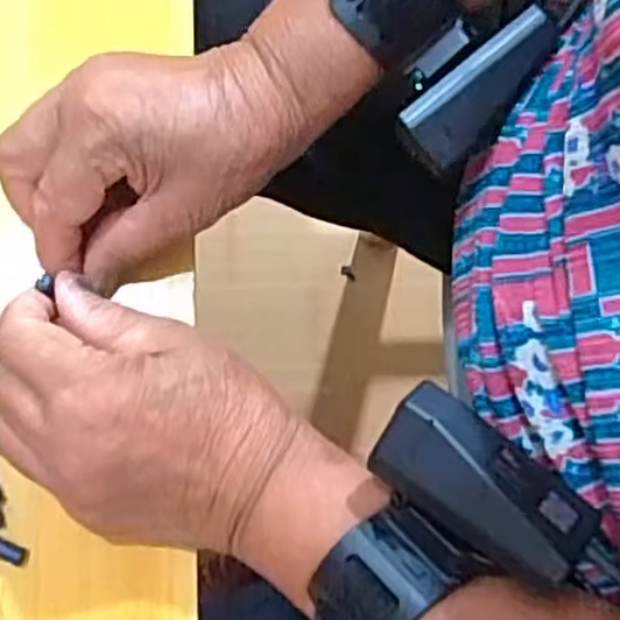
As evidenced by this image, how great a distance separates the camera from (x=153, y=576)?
343 millimetres

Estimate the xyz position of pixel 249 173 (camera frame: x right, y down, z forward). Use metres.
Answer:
(-0.024, -0.053, 0.331)

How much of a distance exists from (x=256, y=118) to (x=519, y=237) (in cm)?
10.8

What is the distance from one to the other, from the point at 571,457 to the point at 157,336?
0.517ft

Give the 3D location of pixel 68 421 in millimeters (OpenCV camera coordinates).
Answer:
(-86, 39, 293)

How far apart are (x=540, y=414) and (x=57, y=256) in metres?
0.20

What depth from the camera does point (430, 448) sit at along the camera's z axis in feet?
0.92

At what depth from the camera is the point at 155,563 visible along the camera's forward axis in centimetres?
34.4

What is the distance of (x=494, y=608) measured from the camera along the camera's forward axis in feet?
0.92

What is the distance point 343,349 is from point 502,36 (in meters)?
0.57

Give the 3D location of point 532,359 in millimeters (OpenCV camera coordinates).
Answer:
(80, 18, 322)

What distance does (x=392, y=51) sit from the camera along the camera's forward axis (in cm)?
33.4

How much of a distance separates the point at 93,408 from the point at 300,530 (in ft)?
0.28

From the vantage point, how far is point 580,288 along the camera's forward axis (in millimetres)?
294

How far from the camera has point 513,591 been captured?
0.28m

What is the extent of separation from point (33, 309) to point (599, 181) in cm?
20.7

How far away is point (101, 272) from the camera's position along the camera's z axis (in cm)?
35.0

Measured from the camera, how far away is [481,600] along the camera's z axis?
11.06 inches
